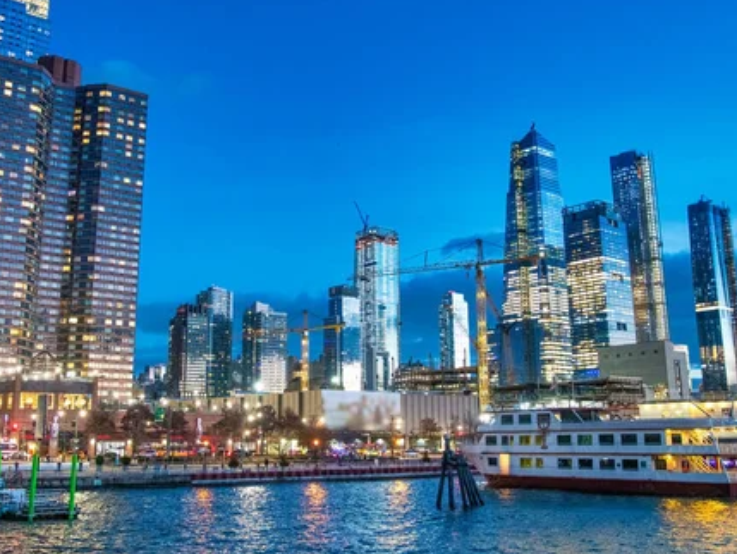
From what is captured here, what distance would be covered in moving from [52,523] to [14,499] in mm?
4923

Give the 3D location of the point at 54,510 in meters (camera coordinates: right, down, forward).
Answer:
(-29.18, 21.57, 74.31)

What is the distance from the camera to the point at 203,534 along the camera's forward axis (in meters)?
68.5

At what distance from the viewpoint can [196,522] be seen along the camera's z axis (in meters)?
75.9

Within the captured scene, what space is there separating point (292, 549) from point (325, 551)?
8.26ft

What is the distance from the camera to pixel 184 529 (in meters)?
71.0

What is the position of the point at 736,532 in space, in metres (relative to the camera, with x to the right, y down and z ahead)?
(30.77, 21.35, 70.19)

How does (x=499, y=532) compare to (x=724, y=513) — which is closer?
(x=499, y=532)

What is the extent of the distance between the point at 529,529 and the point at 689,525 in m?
14.4

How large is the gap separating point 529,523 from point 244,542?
87.6 ft

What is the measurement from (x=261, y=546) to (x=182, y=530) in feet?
34.7

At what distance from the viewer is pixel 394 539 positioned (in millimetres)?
66673

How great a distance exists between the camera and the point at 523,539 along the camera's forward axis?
66308mm

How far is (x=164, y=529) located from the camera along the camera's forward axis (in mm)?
70382

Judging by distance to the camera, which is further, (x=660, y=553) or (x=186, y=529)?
(x=186, y=529)

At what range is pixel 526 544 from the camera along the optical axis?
6384cm

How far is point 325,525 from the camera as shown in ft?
246

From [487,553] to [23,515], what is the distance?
138 feet

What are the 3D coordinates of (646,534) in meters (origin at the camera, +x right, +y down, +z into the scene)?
(22.80, 21.06, 68.40)

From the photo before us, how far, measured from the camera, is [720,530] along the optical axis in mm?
70768
